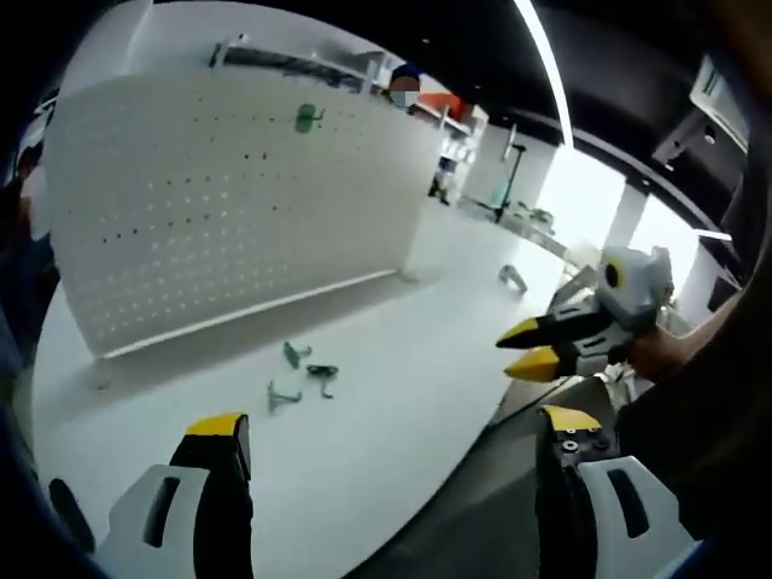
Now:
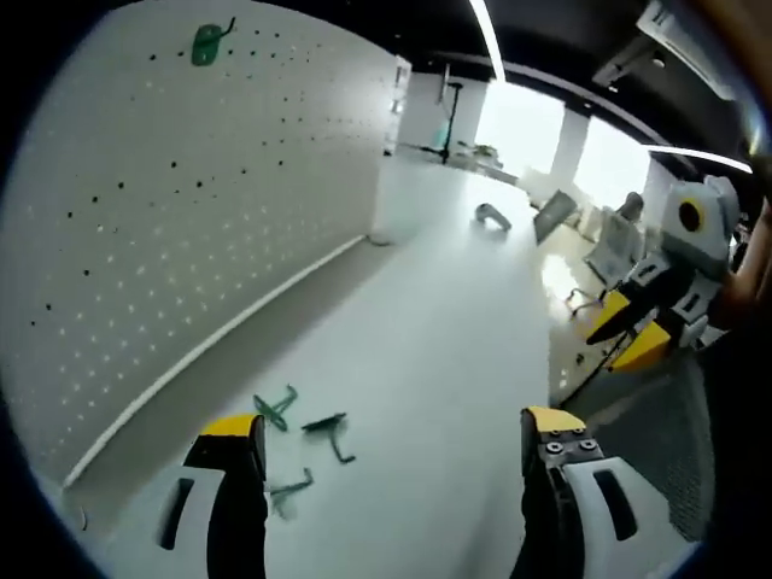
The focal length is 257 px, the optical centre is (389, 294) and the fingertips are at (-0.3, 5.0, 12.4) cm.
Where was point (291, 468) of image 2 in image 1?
[290, 388]
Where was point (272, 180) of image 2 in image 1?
[331, 214]
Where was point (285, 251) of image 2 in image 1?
[326, 265]
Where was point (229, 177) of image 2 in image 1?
[302, 206]
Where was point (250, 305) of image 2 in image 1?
[289, 296]
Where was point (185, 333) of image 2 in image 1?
[236, 298]
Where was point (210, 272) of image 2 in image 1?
[266, 264]
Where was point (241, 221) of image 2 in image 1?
[301, 236]
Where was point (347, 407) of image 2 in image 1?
[341, 366]
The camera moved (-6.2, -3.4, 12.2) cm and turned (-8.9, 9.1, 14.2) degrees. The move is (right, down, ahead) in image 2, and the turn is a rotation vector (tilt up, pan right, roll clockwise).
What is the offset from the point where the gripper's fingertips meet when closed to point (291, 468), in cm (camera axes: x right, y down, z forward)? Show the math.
Same point in image 1: (290, 388)
Lens distortion: too large to triangulate
Depth by eye ≈ 16.7 cm
Right of the camera ≈ -8.2 cm
Down from the camera ≈ 14.5 cm
Offset = (right, down, depth) - fingertips = (-8.2, 14.5, 16.7) - (-0.3, 5.0, 12.4) = (-7.9, 9.5, 4.3) cm
Would the fingertips close on that exact spot? no
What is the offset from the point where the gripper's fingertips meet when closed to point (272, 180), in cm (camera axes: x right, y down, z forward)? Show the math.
Same point in image 1: (331, 214)
Lens distortion: too large to triangulate
Depth by eye ≈ 24.7 cm
Right of the camera ≈ -13.3 cm
Down from the camera ≈ -12.9 cm
Offset = (right, down, depth) - fingertips = (-13.3, -12.9, 24.7) - (-0.3, 5.0, 12.4) = (-13.0, -17.9, 12.3) cm
Would the fingertips close on that exact spot? no
